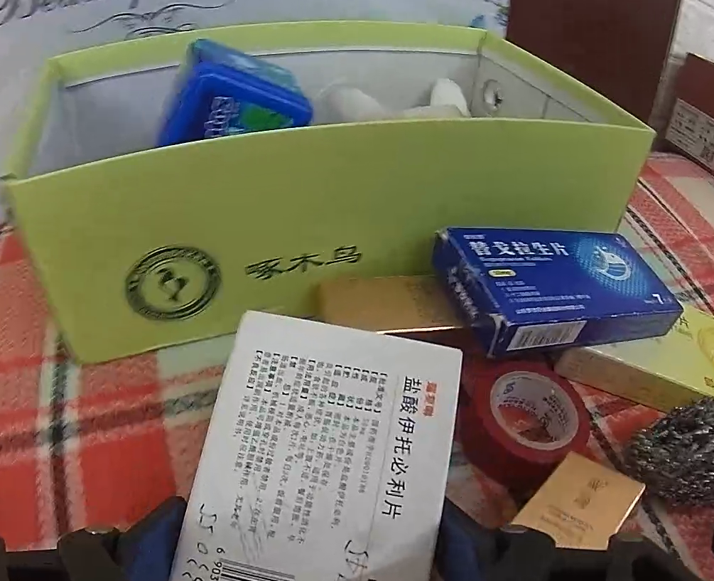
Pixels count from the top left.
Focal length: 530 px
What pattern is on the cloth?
Red and white plaid
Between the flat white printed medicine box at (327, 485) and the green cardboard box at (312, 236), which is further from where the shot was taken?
green cardboard box
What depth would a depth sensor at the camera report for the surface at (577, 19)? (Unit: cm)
36.0
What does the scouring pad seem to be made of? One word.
Metal
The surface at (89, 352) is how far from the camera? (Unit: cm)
18.7
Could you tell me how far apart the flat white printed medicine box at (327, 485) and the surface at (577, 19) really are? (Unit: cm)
40.4
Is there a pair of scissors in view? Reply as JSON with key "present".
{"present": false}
